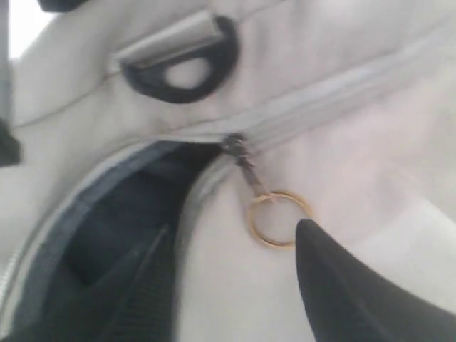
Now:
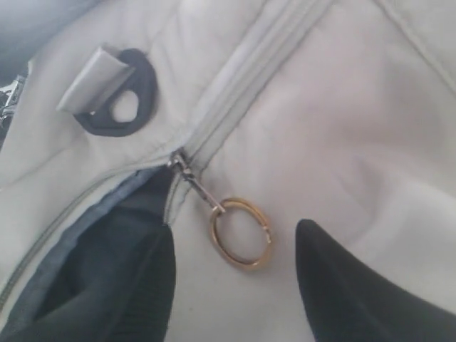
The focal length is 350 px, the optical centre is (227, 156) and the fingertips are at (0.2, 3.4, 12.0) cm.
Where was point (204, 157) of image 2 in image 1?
[263, 146]
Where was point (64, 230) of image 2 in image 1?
[79, 192]
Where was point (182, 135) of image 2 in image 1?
[246, 119]
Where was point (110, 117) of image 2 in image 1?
[162, 78]
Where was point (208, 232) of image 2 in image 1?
[244, 213]
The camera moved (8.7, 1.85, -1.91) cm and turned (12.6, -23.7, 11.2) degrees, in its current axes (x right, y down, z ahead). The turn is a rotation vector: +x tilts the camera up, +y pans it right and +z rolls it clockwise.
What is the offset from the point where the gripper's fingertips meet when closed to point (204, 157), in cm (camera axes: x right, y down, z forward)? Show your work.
Match in image 1: (263, 146)
Lens distortion: small
With the camera's turn undone = (263, 146) rotated by (-12.6, 23.7, -11.2) degrees = (432, 205)
Parallax in x = 432 - 204 = 228 px
Pixels from centre = 432 - 227 = 205 px
Depth = (focal length * move right - pixels from centre * move ahead) / parallax = (350 * 8.7 - 205 * (-1.91)) / 228 = (3045 - (-391.55)) / 228 = 3436.55 / 228 = 15.1 cm
Right of the camera = (x - centre x) * depth / focal length = (204 - 227) * 15.1 / 350 = -1.0 cm
Down from the camera = (y - centre y) * depth / focal length = (157 - 156) * 15.1 / 350 = 0.0 cm
From the fingertips = (right, down, depth) - fingertips = (-1.0, 0.0, 15.1) - (0.2, 3.4, 12.0) = (-1.2, -3.4, 3.1) cm
If I closed now, would that point be between the fingertips? no
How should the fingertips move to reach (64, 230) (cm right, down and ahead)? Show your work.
Match in image 1: (79, 192)
Lens distortion: small
With the camera's turn undone = (79, 192) rotated by (-12.6, 23.7, -11.2) degrees = (245, 281)
Parallax in x = 245 - 64 = 181 px
Pixels from centre = 245 - 227 = 18 px
Depth = (focal length * move right - pixels from centre * move ahead) / parallax = (350 * 8.7 - 18 * (-1.91)) / 181 = (3045 - (-34.38)) / 181 = 3079.38 / 181 = 17.0 cm
Right of the camera = (x - centre x) * depth / focal length = (64 - 227) * 17.0 / 350 = -7.9 cm
Down from the camera = (y - centre y) * depth / focal length = (230 - 156) * 17.0 / 350 = 3.6 cm
From the fingertips = (right, down, depth) - fingertips = (-7.9, 3.6, 17.0) - (0.2, 3.4, 12.0) = (-8.1, 0.2, 5.0) cm
If I closed now, would that point be between the fingertips? no
